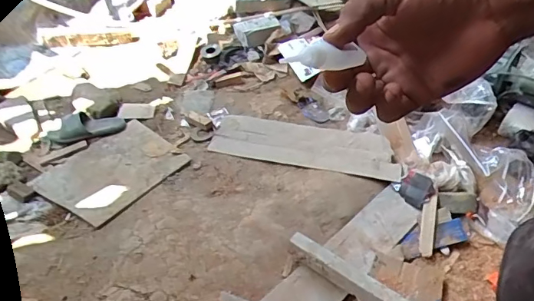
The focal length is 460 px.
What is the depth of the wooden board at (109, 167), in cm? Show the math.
Opposite edges: (32, 185), (190, 158)
Physical span ≈ 48.1 cm
Apparent span = √((190 - 32)² + (185 - 158)²) = 160 px
Depth = focal length × physical span / apparent span = 460 × 48.1 / 160 = 138.3 cm
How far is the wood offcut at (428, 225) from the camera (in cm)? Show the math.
Opposite edges: (432, 195), (426, 257)
Physical span ≈ 17.4 cm
Apparent span = √((432 - 426)² + (257 - 195)²) = 62 px
Depth = focal length × physical span / apparent span = 460 × 17.4 / 62 = 129.1 cm
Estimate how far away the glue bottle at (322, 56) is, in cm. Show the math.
Opposite edges: (279, 61), (366, 56)
Physical span ≈ 6.4 cm
Apparent span = √((366 - 279)² + (61 - 56)²) = 87 px
Depth = focal length × physical span / apparent span = 460 × 6.4 / 87 = 33.8 cm
